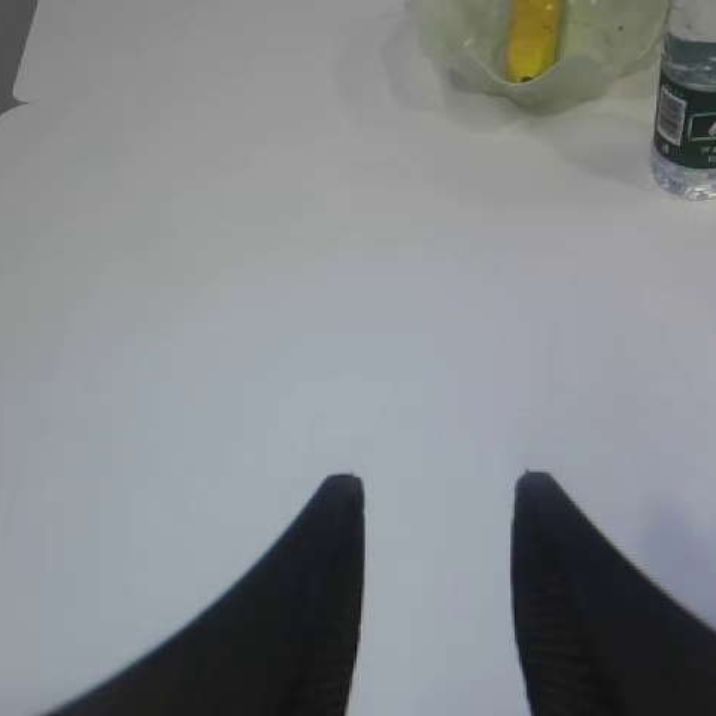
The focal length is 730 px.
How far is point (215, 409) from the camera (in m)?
0.428
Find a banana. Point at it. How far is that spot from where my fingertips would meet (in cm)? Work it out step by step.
Where the fingertips would meet: at (437, 527), depth ≈ 12.0 cm
Banana: at (533, 33), depth ≈ 54.5 cm
Ahead = object depth − fingertip depth = 54.5 − 12.0 = 42.5 cm
Right of the fingertips ≈ 7.9 cm
Down from the fingertips ≈ -25.4 cm
Distance = √(ahead² + right² + down²) = √(42.5² + 7.9² + (-25.4)²) = 50.1 cm
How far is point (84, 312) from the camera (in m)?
0.493
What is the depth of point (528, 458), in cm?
37.7
